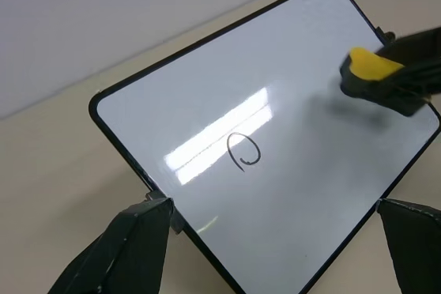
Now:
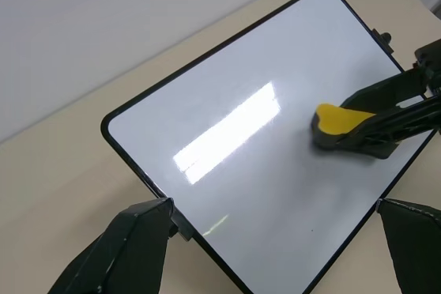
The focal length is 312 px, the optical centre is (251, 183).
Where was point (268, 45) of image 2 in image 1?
[270, 35]
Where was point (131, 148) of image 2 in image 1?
[122, 134]
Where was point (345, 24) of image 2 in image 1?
[349, 20]
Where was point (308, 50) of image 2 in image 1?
[311, 43]
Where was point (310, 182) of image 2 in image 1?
[309, 178]
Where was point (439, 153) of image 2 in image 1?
[439, 156]
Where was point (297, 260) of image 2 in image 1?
[294, 260]
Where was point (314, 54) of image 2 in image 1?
[318, 48]
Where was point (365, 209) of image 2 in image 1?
[365, 209]
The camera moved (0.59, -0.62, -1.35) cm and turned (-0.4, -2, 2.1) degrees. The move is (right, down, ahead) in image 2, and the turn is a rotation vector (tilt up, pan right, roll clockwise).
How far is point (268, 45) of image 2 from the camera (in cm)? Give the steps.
Match in image 1: (270, 35)
Lens distortion: small
Without the rotation = (270, 35) rotated by (0.4, 2, -2.1) degrees = (276, 31)
Parallax in y = 31 - 45 = -14 px
Pixels from centre = 31 - 183 = -152 px
Depth = (focal length * move down - pixels from centre * move ahead) / parallax = (312 * (-0.62) - (-152) * (-1.35)) / (-14) = (-193.44 - 205.2) / (-14) = -398.64 / (-14) = 28.5 cm
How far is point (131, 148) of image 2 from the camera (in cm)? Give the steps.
Match in image 1: (122, 134)
Lens distortion: small
Without the rotation = (122, 134) rotated by (0.4, 2, -2.1) degrees = (133, 137)
Parallax in y = 137 - 148 = -11 px
Pixels from centre = 137 - 183 = -46 px
Depth = (focal length * move down - pixels from centre * move ahead) / parallax = (312 * (-0.62) - (-46) * (-1.35)) / (-11) = (-193.44 - 62.1) / (-11) = -255.54 / (-11) = 23.2 cm
